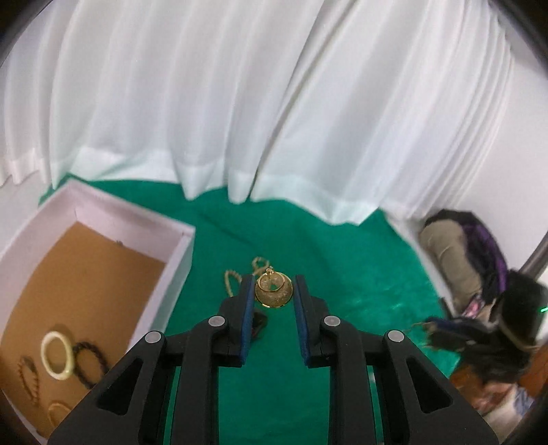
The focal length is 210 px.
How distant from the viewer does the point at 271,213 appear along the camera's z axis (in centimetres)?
58.2

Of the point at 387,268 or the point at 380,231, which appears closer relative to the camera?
the point at 387,268

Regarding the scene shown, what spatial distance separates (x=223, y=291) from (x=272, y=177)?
0.34 m

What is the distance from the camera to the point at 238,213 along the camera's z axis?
1.767ft

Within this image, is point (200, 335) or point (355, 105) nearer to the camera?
point (200, 335)

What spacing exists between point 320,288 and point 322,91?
46.9 centimetres

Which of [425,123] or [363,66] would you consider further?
[425,123]

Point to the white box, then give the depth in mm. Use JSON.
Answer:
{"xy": [103, 212], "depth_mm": 296}

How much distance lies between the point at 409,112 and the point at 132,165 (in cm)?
80.6

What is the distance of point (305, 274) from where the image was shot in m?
0.46

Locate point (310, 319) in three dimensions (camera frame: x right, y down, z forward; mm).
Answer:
(15, 38, 81)

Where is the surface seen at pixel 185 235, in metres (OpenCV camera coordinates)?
(-0.133, 0.013, 0.300)

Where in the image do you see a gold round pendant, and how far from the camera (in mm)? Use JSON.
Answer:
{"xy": [274, 291], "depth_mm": 112}

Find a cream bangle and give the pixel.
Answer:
(58, 356)

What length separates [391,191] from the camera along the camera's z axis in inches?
31.76

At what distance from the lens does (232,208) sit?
1.777ft

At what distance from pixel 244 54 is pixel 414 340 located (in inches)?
31.56

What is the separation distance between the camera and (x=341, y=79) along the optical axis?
16.45 inches

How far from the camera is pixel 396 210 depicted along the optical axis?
89.8 centimetres

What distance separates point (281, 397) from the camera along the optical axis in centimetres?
24.2
